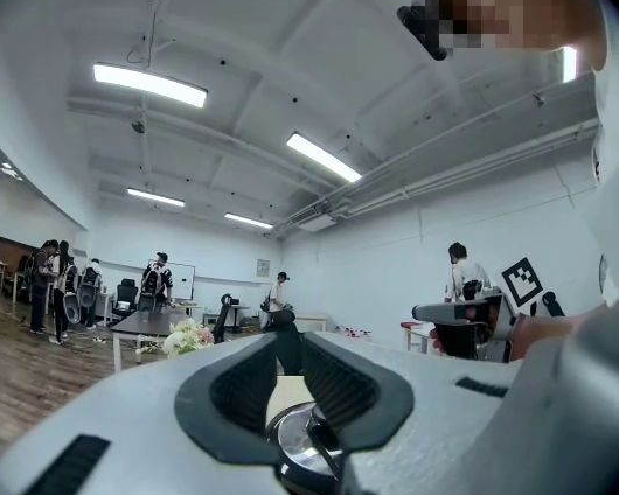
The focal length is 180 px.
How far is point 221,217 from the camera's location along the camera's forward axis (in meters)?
4.608

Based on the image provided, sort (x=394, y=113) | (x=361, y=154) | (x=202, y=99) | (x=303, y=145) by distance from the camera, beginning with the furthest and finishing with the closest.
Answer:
(x=361, y=154), (x=394, y=113), (x=303, y=145), (x=202, y=99)

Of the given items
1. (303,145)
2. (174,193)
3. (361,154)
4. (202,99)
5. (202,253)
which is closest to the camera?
(202,99)

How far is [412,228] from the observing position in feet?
9.958

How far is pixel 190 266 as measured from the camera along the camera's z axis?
4046 mm

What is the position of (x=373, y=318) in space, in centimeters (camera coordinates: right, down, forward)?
(124.9, 136.2, 323.5)

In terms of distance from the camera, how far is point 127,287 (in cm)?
288.6

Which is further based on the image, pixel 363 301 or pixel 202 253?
pixel 202 253

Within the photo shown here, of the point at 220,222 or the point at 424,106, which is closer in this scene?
the point at 424,106

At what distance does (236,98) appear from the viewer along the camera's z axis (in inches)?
75.05

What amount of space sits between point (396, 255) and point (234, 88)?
12.337ft

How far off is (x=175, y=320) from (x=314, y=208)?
10.782 feet

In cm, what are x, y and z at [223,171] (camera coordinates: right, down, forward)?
(-174.9, -160.1, 321.3)

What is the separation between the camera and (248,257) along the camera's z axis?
5.253 metres

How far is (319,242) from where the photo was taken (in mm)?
4879

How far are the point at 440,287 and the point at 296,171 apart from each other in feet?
10.959

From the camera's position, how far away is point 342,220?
14.433 feet

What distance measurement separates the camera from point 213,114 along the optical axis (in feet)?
6.770

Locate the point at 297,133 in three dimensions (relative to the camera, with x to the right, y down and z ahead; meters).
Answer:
(-0.114, -1.270, 1.760)

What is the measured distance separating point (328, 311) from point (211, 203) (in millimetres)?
4029

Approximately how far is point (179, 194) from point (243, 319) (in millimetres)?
3857

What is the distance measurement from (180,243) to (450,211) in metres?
6.024

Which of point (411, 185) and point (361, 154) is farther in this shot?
point (361, 154)
